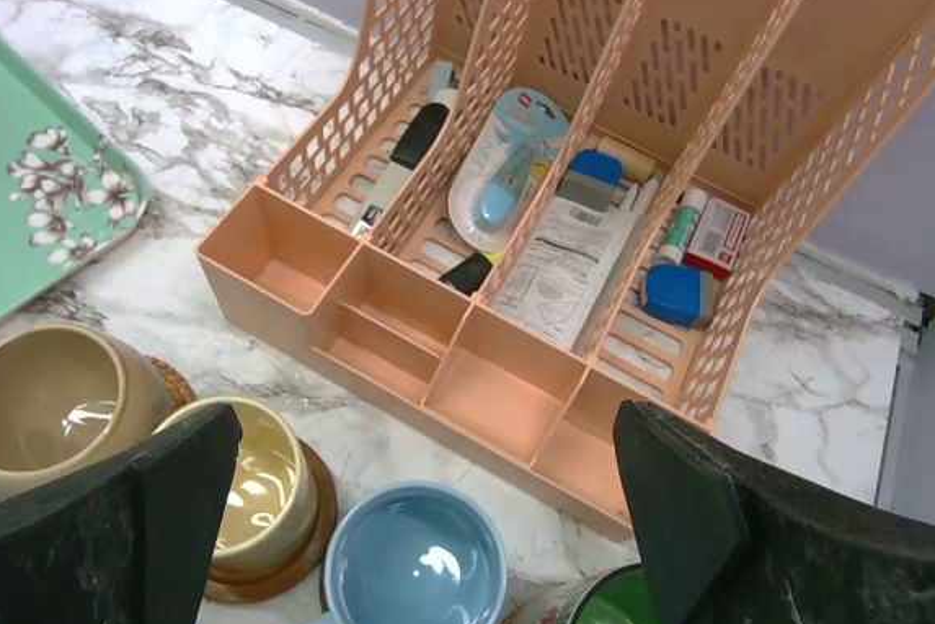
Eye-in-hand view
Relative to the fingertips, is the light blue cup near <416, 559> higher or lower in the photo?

The light blue cup near <416, 559> is lower in the photo.

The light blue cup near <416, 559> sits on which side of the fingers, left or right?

Horizontally, the light blue cup near <416, 559> is offset from the gripper to the left.

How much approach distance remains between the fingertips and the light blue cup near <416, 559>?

Depth-wise, along the approach, the light blue cup near <416, 559> lies in front of the fingers by 6.6cm.

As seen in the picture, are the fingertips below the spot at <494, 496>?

No.

